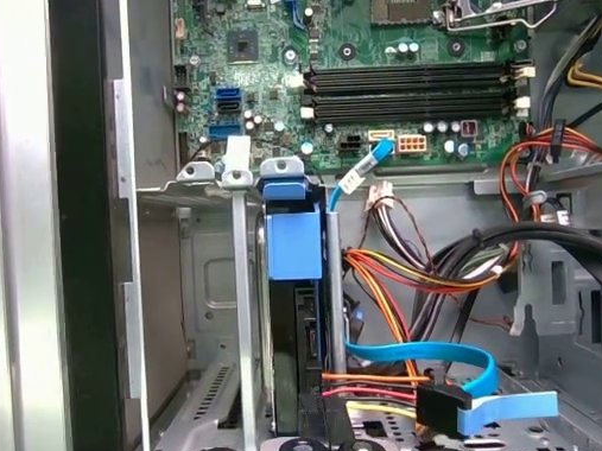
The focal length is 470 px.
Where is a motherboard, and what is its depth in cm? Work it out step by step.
Location: (315, 50)
Edge pixels: (175, 57), (527, 57)
Size in the image = 527 − 175 = 352 px
True size ≈ 24.3 cm
Distance from the camera = focal length × true size / size in the image = 470 × 24.3 / 352 = 32.4 cm
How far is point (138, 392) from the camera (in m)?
0.18
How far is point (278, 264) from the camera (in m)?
0.19
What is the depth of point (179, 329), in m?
0.32
